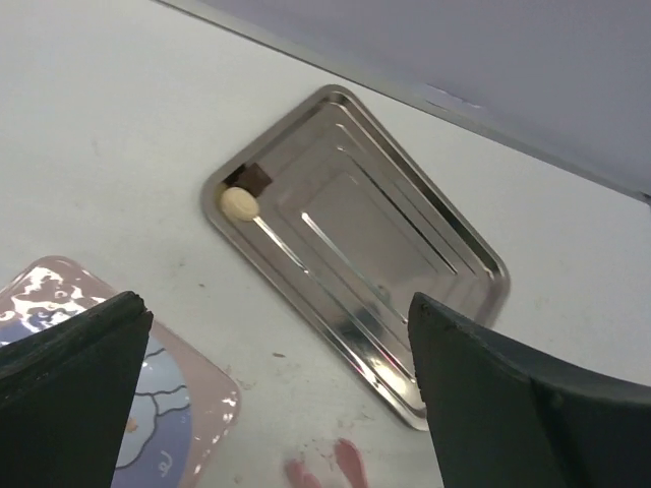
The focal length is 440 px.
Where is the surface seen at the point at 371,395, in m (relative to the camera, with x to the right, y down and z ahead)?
(0.046, 0.154, 0.449)

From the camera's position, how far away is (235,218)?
43.0 cm

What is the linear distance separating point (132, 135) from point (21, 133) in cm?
9.3

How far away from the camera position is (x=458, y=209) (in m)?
0.595

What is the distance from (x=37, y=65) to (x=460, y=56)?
1.600ft

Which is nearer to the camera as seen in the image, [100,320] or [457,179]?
[100,320]

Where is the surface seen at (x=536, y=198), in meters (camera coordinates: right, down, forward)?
(0.316, -0.068, 0.688)

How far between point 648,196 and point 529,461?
996mm

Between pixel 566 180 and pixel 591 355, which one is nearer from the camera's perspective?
pixel 591 355

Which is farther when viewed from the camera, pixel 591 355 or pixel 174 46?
pixel 591 355

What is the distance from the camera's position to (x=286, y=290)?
0.434 meters

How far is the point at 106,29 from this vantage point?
42.8cm

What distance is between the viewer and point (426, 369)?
13.0cm

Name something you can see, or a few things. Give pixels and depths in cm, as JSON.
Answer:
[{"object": "metal tray", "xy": [389, 275], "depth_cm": 50.6}, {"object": "dark brown chunk", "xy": [256, 178], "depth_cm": 44.2}, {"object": "cream-white chunk", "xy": [238, 203], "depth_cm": 42.7}]

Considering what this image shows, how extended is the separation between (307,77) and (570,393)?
52.5cm

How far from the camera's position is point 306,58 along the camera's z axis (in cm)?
55.7

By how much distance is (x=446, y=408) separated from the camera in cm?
11.4

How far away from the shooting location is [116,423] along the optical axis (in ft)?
0.385
